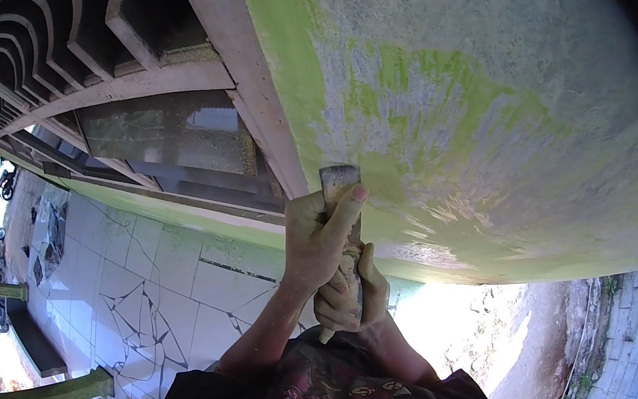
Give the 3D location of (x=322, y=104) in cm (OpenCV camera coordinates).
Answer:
(0.3, -6.0, 15.0)

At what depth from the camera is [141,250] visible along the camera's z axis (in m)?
2.059

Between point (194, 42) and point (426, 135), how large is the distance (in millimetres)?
172

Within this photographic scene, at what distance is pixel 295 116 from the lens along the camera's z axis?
0.556 feet

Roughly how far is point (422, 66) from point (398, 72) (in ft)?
0.044

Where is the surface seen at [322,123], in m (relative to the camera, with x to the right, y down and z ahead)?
(0.003, -0.053, 0.172)

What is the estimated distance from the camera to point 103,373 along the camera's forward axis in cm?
163.4

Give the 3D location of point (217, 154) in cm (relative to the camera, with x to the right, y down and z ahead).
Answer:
(-13.4, -6.3, 31.3)

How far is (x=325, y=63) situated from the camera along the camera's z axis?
11.6 cm

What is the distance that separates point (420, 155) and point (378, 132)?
0.039 m

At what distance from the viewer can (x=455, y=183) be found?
203mm

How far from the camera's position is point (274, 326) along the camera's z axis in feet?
0.883

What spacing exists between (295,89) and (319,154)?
84 millimetres

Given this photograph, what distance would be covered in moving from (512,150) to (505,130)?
2.2 centimetres

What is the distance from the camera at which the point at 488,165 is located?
0.517 ft

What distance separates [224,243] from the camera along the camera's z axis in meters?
2.057

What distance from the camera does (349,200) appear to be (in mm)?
229
